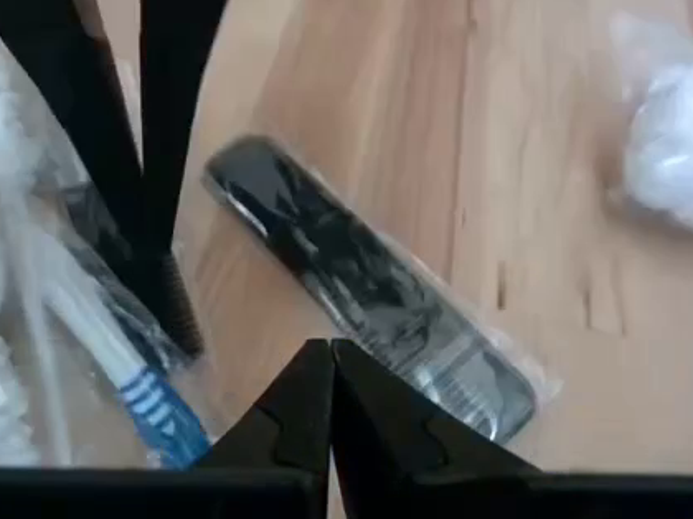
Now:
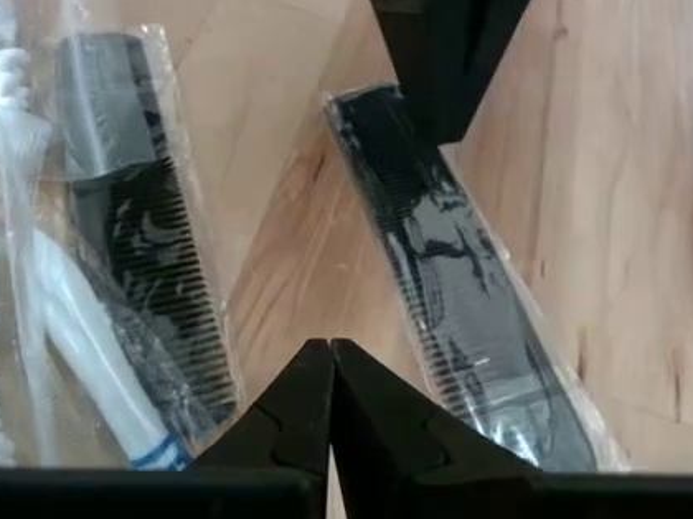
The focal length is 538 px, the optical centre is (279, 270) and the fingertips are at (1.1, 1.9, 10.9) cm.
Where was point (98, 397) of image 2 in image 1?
[89, 341]
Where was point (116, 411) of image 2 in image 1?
[104, 350]
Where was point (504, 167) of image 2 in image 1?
[425, 140]
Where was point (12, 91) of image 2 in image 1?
[9, 124]
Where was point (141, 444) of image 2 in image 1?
[124, 373]
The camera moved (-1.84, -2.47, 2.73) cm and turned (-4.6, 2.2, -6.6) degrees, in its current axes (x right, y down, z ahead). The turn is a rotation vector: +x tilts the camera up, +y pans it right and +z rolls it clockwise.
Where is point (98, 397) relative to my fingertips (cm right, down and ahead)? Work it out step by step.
Match in image 1: (89, 341)
Lens distortion: small
Without the rotation = (89, 341) rotated by (4.6, -2.2, 6.6) degrees = (62, 275)
Parallax in y = 275 - 397 = -122 px
Pixels from centre = 275 - 270 = 5 px
Depth = (focal length * move down - pixels from centre * move ahead) / parallax = (538 * (-2.47) - 5 * 2.73) / (-122) = (-1328.86 - 13.65) / (-122) = -1342.51 / (-122) = 11.0 cm
Right of the camera = (x - centre x) * depth / focal length = (98 - 279) * 11.0 / 538 = -3.7 cm
Down from the camera = (y - centre y) * depth / focal length = (397 - 270) * 11.0 / 538 = 2.6 cm
Offset = (right, down, depth) - fingertips = (-3.7, 2.6, 11.0) - (1.1, 1.9, 10.9) = (-4.8, 0.7, 0.1) cm
Between the fingers? maybe
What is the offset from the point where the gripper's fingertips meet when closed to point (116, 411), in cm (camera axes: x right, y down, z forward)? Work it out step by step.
Match in image 1: (104, 350)
Lens distortion: small
Without the rotation = (104, 350) rotated by (4.6, -2.2, 6.6) degrees = (77, 285)
Parallax in y = 285 - 411 = -126 px
Pixels from centre = 285 - 270 = 15 px
Depth = (focal length * move down - pixels from centre * move ahead) / parallax = (538 * (-2.47) - 15 * 2.73) / (-126) = (-1328.86 - 40.95) / (-126) = -1369.81 / (-126) = 10.9 cm
Right of the camera = (x - centre x) * depth / focal length = (116 - 279) * 10.9 / 538 = -3.3 cm
Down from the camera = (y - centre y) * depth / focal length = (411 - 270) * 10.9 / 538 = 2.9 cm
Offset = (right, down, depth) - fingertips = (-3.3, 2.9, 10.9) - (1.1, 1.9, 10.9) = (-4.4, 1.0, 0.0) cm
Between the fingers? maybe
